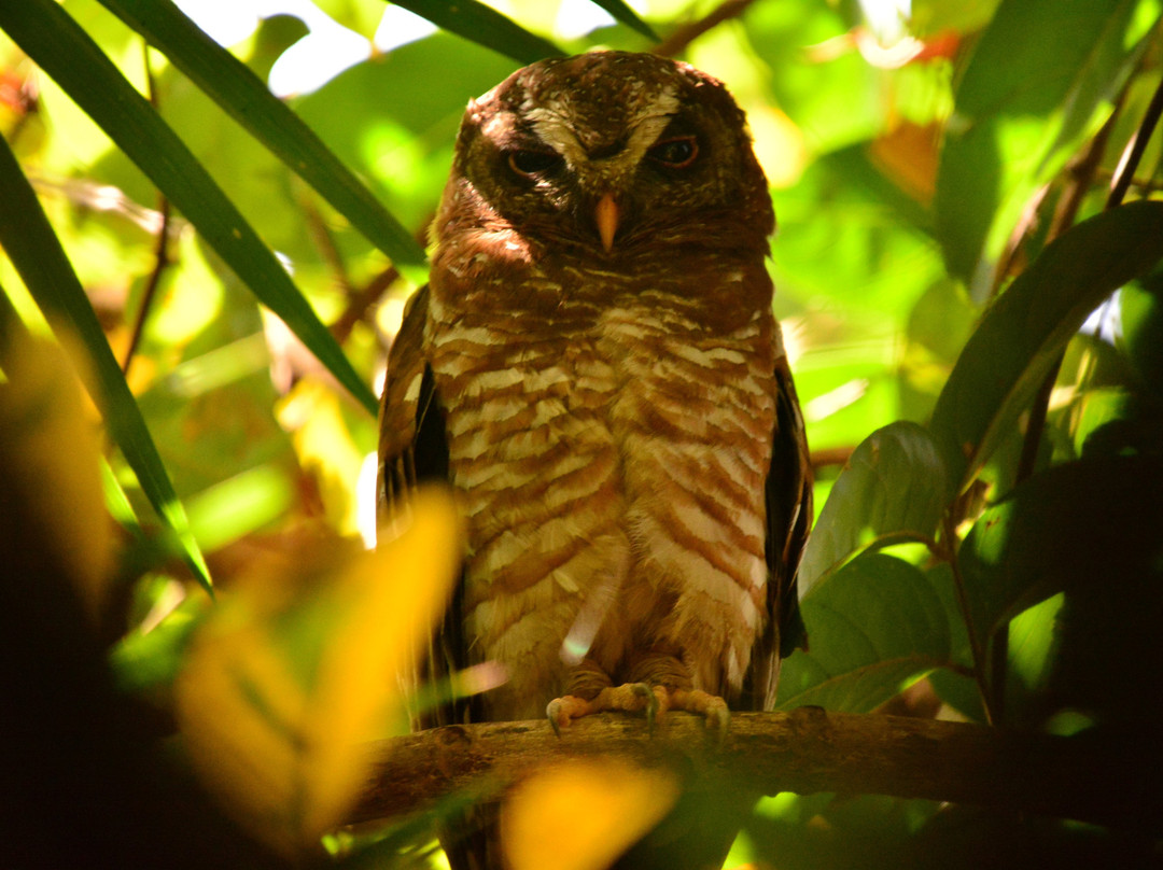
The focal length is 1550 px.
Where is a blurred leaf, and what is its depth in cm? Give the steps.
Position in the image: (311, 672)
Opposite edges: (228, 801), (434, 491)
Size in pixels = √((434 − 228)² + (801 − 491)²) = 372 px
Real size ≈ 8.5 cm
Distance from the camera = focal length × real size / size in pixels = 1550 × 8.5 / 372 = 35.4 cm
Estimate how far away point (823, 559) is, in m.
0.505
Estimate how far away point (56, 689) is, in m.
0.318
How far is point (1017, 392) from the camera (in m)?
0.518
